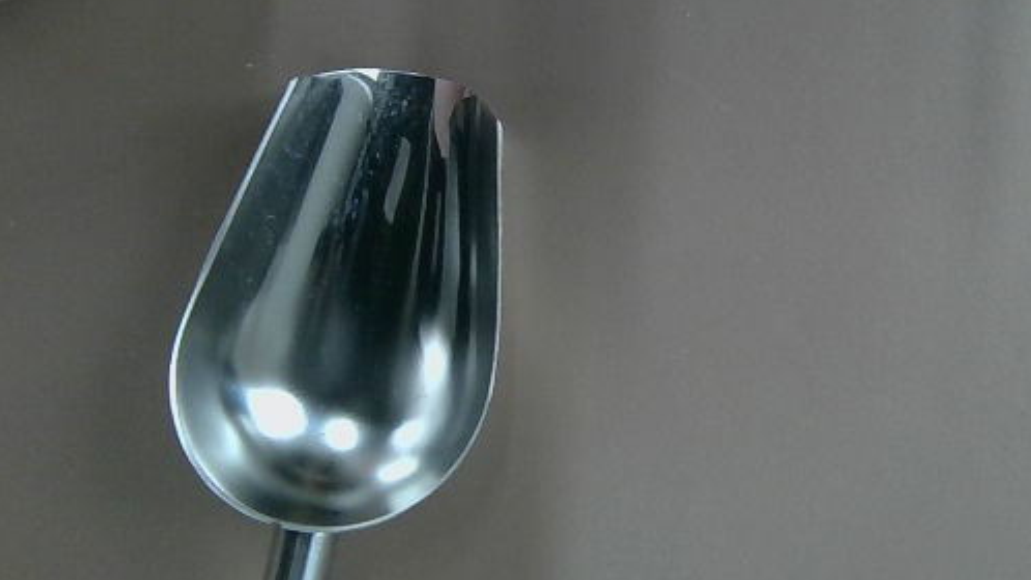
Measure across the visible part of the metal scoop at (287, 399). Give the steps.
Physical size ≈ 9.2 cm
Edge pixels: (173, 354), (453, 466)
Apparent size = √((453 − 173)² + (466 − 354)²) = 302 px
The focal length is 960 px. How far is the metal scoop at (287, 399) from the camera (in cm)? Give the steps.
Depth = focal length × physical size / apparent size = 960 × 9.2 / 302 = 29.2 cm
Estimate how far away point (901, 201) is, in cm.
32.4
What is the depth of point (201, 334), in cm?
29.1
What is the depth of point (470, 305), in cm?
30.4
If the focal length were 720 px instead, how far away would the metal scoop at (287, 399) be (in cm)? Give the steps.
Depth = focal length × physical size / apparent size = 720 × 9.2 / 302 = 21.9 cm
